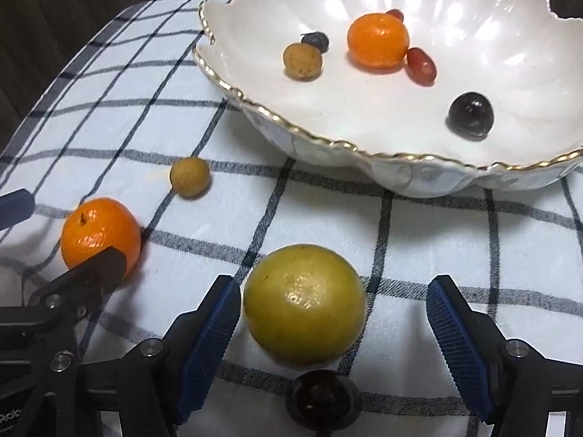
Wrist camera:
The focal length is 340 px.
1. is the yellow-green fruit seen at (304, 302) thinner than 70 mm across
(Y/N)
Y
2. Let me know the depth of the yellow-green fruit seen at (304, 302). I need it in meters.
About 0.107 m from the camera.
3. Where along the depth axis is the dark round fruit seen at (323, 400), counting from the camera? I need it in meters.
0.102 m from the camera.
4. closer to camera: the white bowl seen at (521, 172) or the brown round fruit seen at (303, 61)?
The white bowl is the nearer one.
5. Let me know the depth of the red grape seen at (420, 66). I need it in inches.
8.7 in from the camera.
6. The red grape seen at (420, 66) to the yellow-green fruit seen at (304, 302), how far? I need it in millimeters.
Approximately 183 mm.
